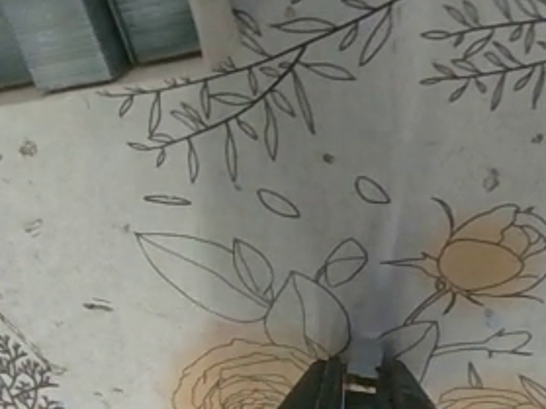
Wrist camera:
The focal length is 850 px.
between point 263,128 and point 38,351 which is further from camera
point 38,351

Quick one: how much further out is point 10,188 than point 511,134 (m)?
about 0.029 m

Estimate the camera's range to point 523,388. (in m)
about 0.142 m

